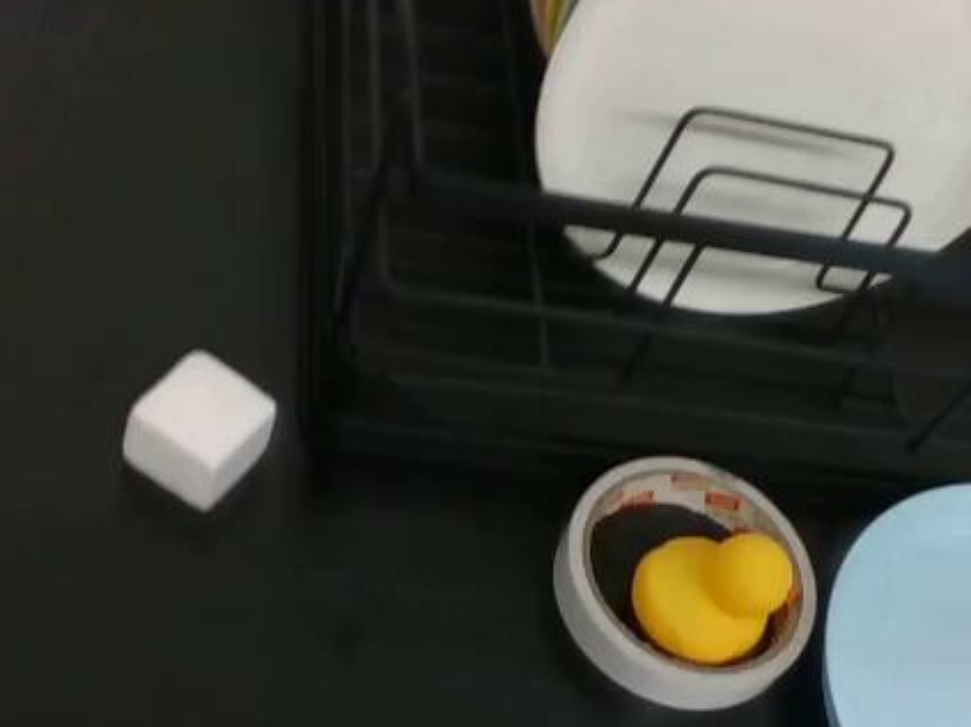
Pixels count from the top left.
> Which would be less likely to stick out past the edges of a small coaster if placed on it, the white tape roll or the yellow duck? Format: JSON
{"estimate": "the yellow duck"}
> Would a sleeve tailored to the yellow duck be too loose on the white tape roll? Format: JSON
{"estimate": "no"}
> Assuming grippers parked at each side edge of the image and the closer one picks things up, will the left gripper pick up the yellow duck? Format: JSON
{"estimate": "no"}
